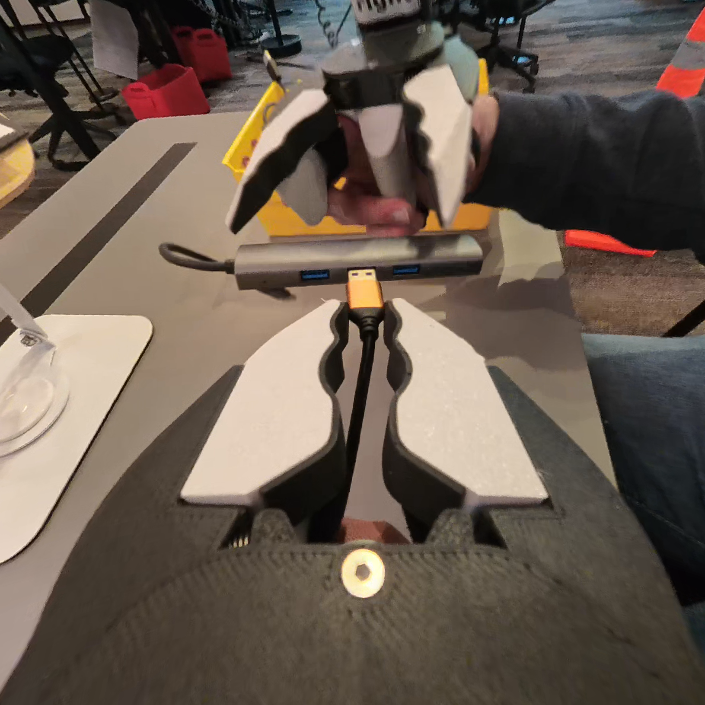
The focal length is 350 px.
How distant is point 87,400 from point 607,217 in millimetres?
474

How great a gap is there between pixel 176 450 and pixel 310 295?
1.016 feet

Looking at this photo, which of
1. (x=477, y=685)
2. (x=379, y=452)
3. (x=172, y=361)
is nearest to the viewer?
(x=477, y=685)

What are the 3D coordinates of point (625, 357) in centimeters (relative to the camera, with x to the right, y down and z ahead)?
(28.7, 0.4, 35.3)

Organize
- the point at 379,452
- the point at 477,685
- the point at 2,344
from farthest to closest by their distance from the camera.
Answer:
the point at 2,344 > the point at 379,452 > the point at 477,685

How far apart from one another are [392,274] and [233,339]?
9.54 inches

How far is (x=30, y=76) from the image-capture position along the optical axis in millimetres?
1762

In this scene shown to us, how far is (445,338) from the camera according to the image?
103 millimetres

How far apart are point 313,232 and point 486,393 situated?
15.08 inches

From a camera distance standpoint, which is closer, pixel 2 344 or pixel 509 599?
pixel 509 599

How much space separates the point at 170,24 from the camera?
264.5 centimetres

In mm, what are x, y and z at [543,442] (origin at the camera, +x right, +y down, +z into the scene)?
(40, 18, 72)

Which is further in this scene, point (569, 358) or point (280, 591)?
point (569, 358)

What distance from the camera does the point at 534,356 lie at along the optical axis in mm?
294

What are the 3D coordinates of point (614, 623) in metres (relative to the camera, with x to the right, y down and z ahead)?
(0.036, 0.037, 0.048)

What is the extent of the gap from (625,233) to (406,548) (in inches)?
12.91

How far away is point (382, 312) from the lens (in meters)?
0.13

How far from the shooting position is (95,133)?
2.51 meters

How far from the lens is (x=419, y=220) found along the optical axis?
9.07 inches

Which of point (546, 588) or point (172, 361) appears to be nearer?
point (546, 588)

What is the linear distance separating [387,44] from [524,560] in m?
0.25

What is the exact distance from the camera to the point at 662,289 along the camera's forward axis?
1.13m

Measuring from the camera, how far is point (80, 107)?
9.503 feet
